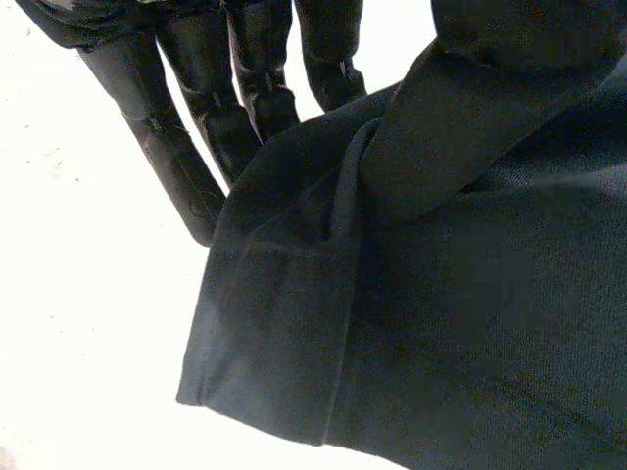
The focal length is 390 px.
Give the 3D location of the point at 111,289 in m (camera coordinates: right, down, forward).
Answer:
(-0.272, 0.068, 0.512)

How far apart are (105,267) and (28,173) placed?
0.149 meters

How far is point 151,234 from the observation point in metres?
0.524

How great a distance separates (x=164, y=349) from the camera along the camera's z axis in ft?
1.750

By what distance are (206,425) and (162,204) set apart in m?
0.322

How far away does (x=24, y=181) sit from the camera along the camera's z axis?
47.9cm

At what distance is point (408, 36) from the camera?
625 mm

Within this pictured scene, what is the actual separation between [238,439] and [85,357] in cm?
22.9

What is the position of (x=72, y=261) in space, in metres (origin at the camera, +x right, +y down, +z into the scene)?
(-0.315, 0.031, 0.497)

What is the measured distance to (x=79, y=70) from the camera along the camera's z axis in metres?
0.494

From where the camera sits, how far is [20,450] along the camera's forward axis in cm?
49.0

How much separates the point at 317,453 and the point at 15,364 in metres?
0.399

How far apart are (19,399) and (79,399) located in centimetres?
6.9

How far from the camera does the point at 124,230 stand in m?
0.514

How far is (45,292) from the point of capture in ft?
1.608

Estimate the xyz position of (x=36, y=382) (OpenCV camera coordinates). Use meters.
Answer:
(-0.358, 0.186, 0.491)

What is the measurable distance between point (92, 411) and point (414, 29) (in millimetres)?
748

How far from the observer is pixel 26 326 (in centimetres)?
48.6
